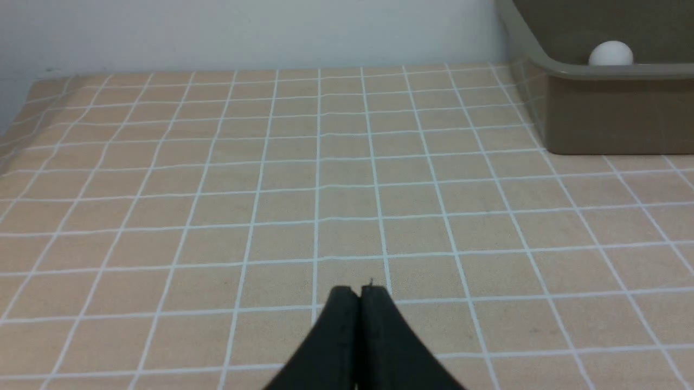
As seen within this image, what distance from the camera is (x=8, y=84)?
57.9 cm

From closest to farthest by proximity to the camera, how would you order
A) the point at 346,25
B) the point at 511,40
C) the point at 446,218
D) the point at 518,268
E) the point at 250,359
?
1. the point at 250,359
2. the point at 518,268
3. the point at 446,218
4. the point at 511,40
5. the point at 346,25

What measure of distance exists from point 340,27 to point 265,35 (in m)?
0.086

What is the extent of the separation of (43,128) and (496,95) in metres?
0.451

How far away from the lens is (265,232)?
1.161 feet

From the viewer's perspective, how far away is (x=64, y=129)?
0.477 m

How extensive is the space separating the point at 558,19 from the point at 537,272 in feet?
1.064

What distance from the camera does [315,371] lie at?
0.259 feet

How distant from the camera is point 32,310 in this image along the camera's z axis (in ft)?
1.002

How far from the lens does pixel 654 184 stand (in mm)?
380

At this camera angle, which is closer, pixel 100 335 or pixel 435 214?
pixel 100 335

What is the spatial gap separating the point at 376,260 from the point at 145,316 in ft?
0.486

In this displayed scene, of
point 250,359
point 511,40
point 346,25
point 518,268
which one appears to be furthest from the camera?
point 346,25

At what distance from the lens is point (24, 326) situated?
29.7 centimetres

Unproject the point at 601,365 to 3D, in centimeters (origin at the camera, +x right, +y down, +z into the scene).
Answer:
(13.4, 8.8, 26.3)

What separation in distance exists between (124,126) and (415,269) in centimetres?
32.7

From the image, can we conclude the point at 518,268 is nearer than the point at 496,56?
Yes

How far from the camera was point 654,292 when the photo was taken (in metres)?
0.299

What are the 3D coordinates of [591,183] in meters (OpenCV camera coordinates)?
(0.189, -0.014, 0.384)

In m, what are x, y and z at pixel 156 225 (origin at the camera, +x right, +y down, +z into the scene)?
(-0.143, 0.018, 0.364)

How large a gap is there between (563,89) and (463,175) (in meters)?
0.096

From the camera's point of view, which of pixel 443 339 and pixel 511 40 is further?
pixel 511 40

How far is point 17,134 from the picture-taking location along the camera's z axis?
0.473 m
